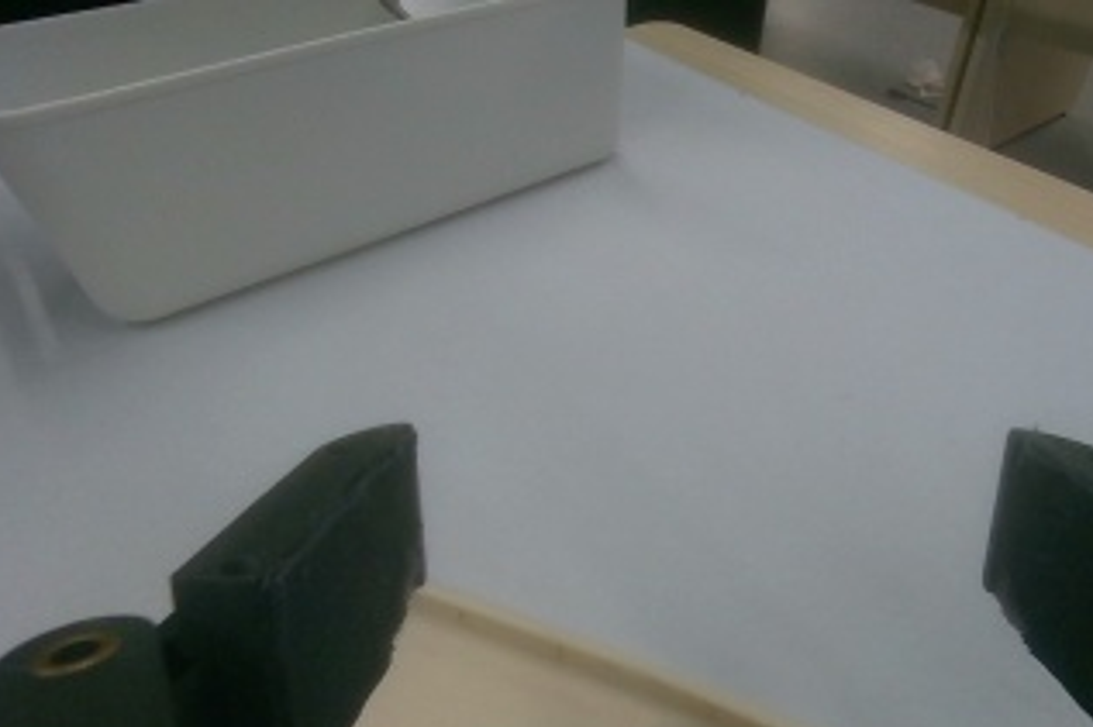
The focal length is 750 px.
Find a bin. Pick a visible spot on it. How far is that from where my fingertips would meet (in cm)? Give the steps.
Where the fingertips would meet: pixel (695, 456), depth ≈ 11.2 cm
Bin: pixel (305, 156), depth ≈ 30.6 cm
Forward = object depth - fingertip depth = 30.6 - 11.2 = 19.4 cm
Right of the fingertips ≈ -14.5 cm
Down from the fingertips ≈ -11.2 cm
Distance = √(forward² + right² + down²) = √(19.4² + (-14.5)² + (-11.2)²) = 26.7 cm
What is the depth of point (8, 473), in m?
0.26
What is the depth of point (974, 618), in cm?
21.7
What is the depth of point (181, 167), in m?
0.28
